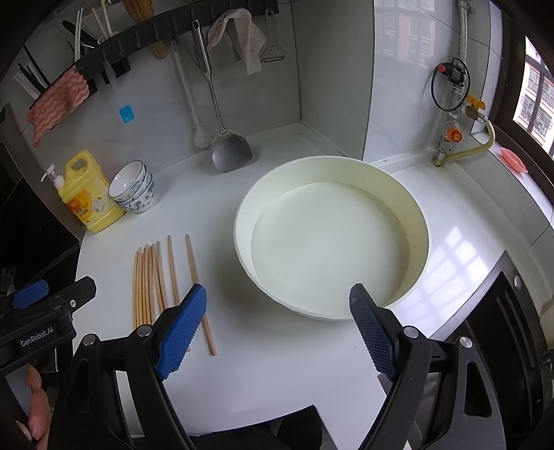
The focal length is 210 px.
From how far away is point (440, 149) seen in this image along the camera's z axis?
0.398m

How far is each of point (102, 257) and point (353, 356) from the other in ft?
1.889

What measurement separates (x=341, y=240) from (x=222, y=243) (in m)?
0.210

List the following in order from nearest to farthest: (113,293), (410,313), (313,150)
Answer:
(410,313), (113,293), (313,150)

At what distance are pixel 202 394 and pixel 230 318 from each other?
0.132 metres

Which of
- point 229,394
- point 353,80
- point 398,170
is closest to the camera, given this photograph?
point 229,394

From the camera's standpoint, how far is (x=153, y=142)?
0.437 m

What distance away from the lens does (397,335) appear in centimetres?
6.9

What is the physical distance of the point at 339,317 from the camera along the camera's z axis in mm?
209

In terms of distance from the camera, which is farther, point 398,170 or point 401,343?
point 398,170

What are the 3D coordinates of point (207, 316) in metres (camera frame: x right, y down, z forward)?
(-0.111, 0.127, 0.304)

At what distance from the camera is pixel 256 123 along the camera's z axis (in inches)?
20.42

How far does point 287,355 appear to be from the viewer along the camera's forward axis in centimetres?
26.1

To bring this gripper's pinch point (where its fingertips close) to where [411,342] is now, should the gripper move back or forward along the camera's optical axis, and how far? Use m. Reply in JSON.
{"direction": "back", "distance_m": 0.067}

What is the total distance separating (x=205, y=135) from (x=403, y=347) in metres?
0.553

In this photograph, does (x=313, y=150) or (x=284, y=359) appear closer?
(x=284, y=359)

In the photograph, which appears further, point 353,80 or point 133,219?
point 133,219

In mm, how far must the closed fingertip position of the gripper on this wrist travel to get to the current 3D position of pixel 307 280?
175

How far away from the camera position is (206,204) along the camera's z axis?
0.447 meters

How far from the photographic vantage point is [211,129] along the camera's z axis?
0.475 metres

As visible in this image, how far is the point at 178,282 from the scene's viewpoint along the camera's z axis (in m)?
0.343

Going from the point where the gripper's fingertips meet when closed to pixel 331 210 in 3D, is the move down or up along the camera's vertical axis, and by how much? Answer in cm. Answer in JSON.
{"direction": "up", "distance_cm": 8.1}

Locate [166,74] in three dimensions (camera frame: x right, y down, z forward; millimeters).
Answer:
(-250, -361, 323)

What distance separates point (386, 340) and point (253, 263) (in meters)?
0.267

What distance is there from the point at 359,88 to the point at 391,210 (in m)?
0.232

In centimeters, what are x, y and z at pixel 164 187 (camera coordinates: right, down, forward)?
(-30.5, -13.0, 50.8)

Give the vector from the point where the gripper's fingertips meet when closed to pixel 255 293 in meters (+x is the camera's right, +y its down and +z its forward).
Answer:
(-0.037, 0.053, 0.191)
